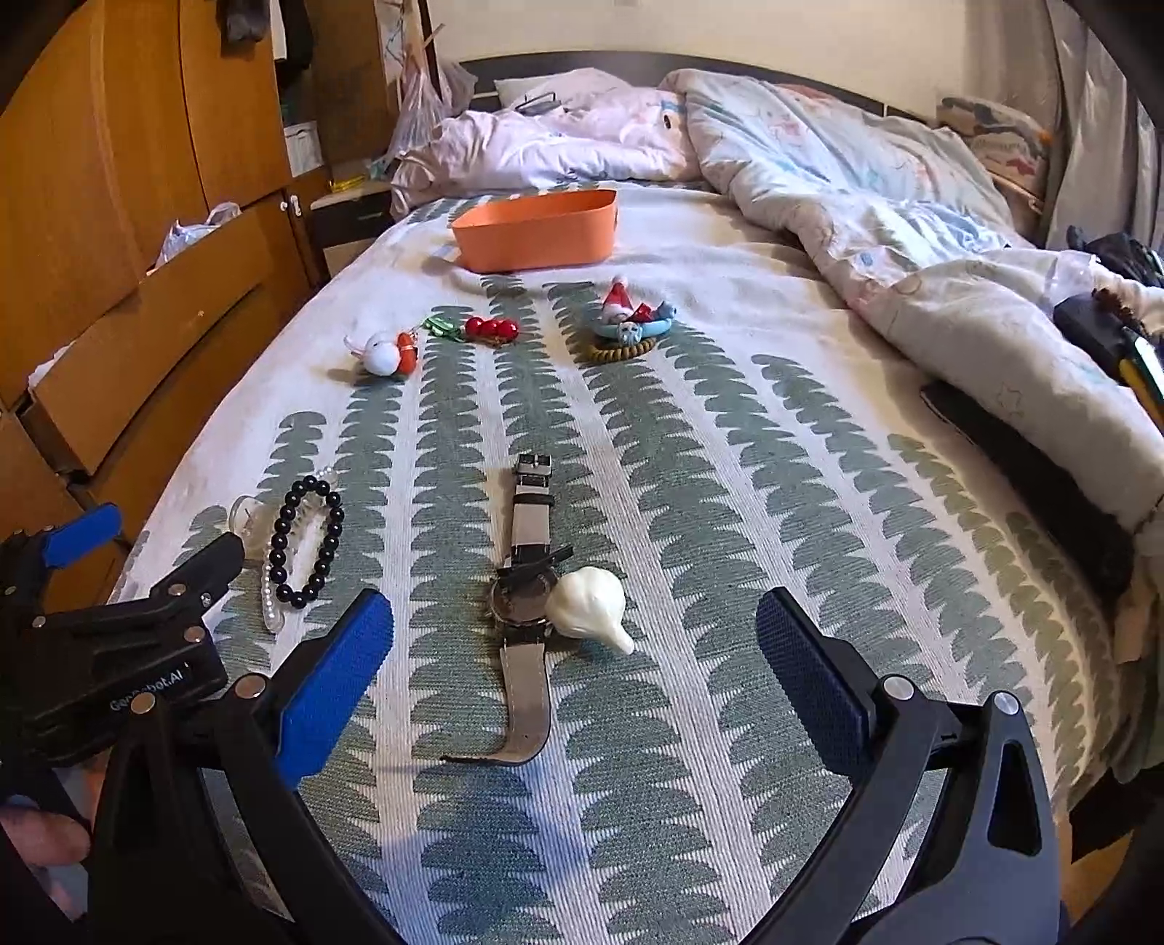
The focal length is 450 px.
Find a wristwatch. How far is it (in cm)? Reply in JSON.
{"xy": [527, 576], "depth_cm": 21.2}
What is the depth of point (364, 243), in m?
1.374
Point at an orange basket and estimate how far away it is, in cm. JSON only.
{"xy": [551, 231], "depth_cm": 45.1}
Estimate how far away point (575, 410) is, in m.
0.296
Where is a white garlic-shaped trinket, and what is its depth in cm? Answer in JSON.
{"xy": [588, 598], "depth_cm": 17.5}
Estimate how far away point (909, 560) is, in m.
0.192
